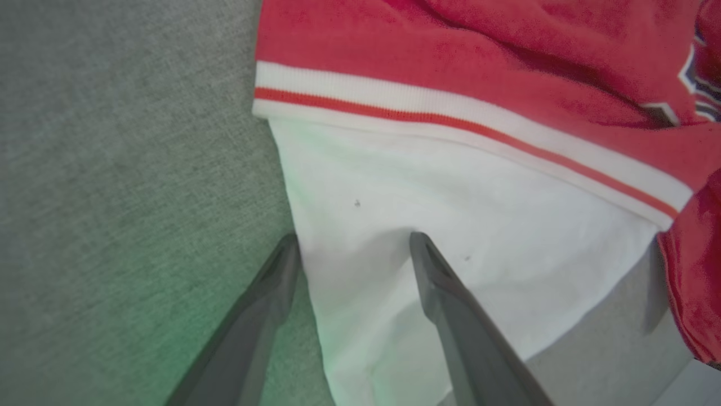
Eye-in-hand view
farther from viewpoint the surface at (566, 110) vs the surface at (102, 123) ... The surface at (566, 110).
farther from viewpoint the surface at (621, 296) vs the surface at (72, 219) ... The surface at (621, 296).
the surface at (223, 185) z-depth ... 9.3 centimeters.
the surface at (223, 185) to the surface at (146, 173) straight line ... 2.4 centimeters.
the surface at (146, 173) depth (from camera) ... 8.8 centimeters.
camera-to-surface at (434, 107) distance ... 9.8 centimeters.
